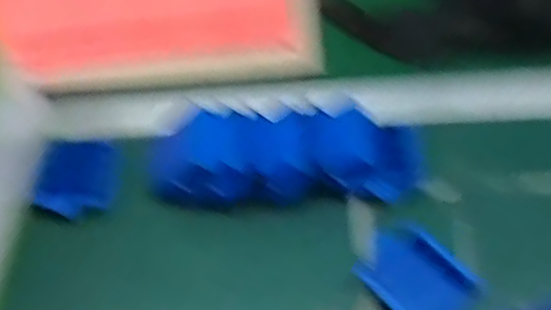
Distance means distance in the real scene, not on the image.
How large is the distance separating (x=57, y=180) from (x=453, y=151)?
33.8cm

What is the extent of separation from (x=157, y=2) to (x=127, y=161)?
369mm

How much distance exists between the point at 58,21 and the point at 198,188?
47.3 centimetres

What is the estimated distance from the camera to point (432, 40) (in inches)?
28.71

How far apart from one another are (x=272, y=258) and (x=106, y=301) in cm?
13.4

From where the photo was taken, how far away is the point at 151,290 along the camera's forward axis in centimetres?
60.1

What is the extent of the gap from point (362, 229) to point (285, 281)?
0.074 metres

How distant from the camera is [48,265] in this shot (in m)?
0.611

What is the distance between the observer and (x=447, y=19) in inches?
28.41

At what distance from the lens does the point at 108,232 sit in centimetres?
62.8

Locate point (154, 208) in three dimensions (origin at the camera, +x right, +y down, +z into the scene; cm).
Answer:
(-10.2, 4.5, 64.2)

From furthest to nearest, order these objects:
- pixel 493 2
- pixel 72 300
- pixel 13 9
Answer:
pixel 13 9, pixel 493 2, pixel 72 300

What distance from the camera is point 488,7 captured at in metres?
0.711

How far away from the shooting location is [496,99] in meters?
0.694

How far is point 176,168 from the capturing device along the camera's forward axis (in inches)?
24.62

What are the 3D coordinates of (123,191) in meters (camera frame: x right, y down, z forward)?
(-0.130, 0.031, 0.653)

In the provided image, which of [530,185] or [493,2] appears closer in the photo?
[530,185]

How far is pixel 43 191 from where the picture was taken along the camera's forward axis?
25.42 inches

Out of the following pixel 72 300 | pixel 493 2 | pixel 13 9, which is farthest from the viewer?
pixel 13 9

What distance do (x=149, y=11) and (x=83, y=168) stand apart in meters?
0.375

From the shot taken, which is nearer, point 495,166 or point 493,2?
point 495,166

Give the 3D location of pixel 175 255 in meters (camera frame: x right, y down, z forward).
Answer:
(-0.080, 0.081, 0.615)

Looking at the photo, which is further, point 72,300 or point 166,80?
point 166,80
